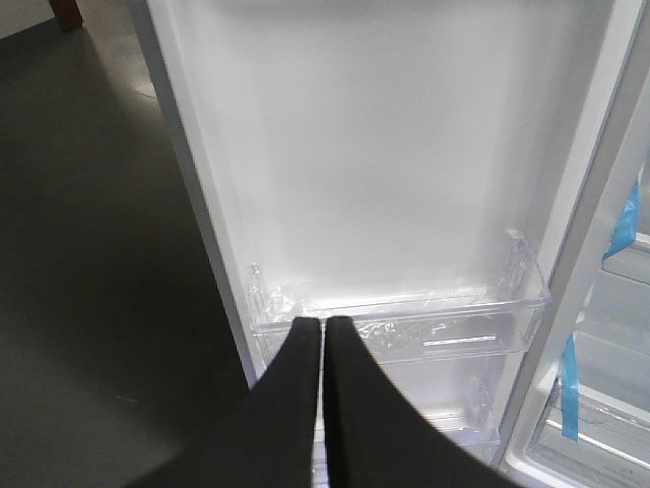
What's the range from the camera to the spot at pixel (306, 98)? 38.2 cm.
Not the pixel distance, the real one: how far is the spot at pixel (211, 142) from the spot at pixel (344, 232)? 16.3 cm.
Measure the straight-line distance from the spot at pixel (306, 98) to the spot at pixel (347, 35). 5.6 cm.
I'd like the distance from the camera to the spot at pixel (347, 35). 35.2 cm.
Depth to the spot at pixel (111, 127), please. 232.0 cm.
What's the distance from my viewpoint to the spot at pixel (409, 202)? 45.9 cm.
